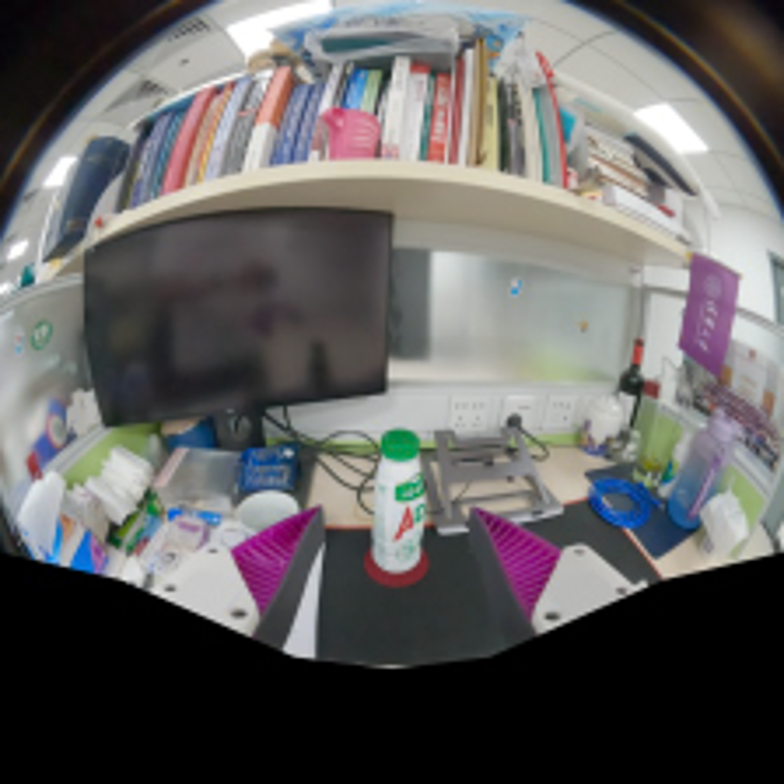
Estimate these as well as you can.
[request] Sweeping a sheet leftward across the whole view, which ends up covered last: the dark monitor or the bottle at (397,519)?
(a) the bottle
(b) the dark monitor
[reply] (b)
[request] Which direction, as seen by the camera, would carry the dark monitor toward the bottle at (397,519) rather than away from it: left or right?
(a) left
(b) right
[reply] (b)
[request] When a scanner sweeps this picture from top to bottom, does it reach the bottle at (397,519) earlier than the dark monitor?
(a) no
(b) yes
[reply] (a)
